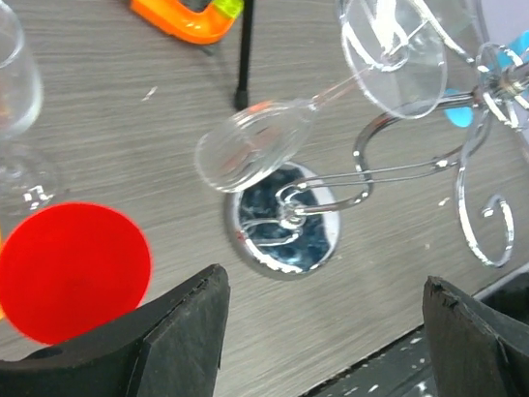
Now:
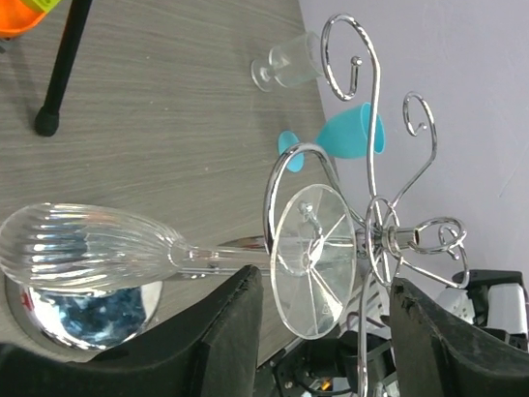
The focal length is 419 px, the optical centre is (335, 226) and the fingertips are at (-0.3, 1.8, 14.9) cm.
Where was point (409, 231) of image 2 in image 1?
[527, 64]
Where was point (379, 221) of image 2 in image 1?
[493, 66]
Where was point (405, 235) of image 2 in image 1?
[524, 69]
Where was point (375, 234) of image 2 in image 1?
[493, 83]
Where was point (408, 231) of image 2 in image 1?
[526, 64]
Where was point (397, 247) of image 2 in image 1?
[519, 85]
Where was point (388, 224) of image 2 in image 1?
[504, 66]
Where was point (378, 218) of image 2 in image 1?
[491, 63]
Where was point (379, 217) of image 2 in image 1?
[491, 61]
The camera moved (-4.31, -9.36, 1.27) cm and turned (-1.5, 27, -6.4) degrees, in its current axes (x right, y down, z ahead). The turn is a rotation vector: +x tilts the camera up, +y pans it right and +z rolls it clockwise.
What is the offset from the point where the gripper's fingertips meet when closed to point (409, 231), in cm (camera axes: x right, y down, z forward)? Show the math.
In image 1: (527, 64)
Lens distortion: small
With the camera's turn undone = (527, 64) rotated by (1.5, -27, 6.4) degrees = (334, 78)
Disparity in y = 78 - 231 = -153 px
Pixels from centre = 78 - 226 = -148 px
Depth = (focal length * move down - pixels from centre * move ahead) / disparity = (419 * (-9.36) - (-148) * 1.27) / (-153) = (-3921.84 - (-187.96)) / (-153) = -3733.88 / (-153) = 24.4 cm
Right of the camera = (x - centre x) * depth / focal length = (409 - 335) * 24.4 / 419 = 4.3 cm
Down from the camera = (y - centre y) * depth / focal length = (231 - 226) * 24.4 / 419 = 0.3 cm
From the fingertips = (right, down, depth) - fingertips = (4.3, 0.3, 24.4) - (-0.3, 1.8, 14.9) = (4.6, -1.5, 9.5) cm
Is that point where the fingertips would close? no
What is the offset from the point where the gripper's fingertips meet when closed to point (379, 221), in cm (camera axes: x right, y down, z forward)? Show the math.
In image 1: (493, 66)
Lens distortion: small
With the camera's turn undone = (493, 66) rotated by (1.5, -27, 6.4) degrees = (306, 71)
Disparity in y = 71 - 221 = -150 px
Pixels from centre = 71 - 226 = -155 px
Depth = (focal length * move down - pixels from centre * move ahead) / disparity = (419 * (-9.36) - (-155) * 1.27) / (-150) = (-3921.84 - (-196.85)) / (-150) = -3724.99 / (-150) = 24.8 cm
Right of the camera = (x - centre x) * depth / focal length = (379 - 335) * 24.8 / 419 = 2.6 cm
Down from the camera = (y - centre y) * depth / focal length = (221 - 226) * 24.8 / 419 = -0.3 cm
From the fingertips = (right, down, depth) - fingertips = (2.6, -0.3, 24.8) - (-0.3, 1.8, 14.9) = (2.9, -2.1, 9.9) cm
Is that point where the fingertips would close? no
